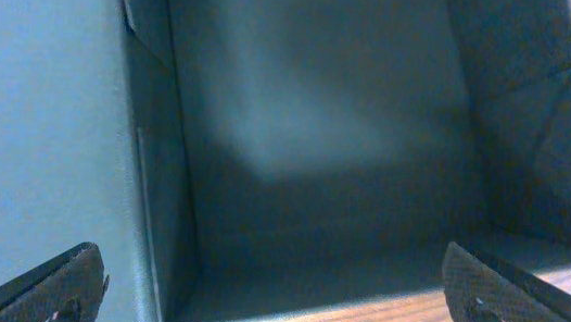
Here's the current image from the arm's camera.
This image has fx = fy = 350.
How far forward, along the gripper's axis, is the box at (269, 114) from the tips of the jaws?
13.1 centimeters
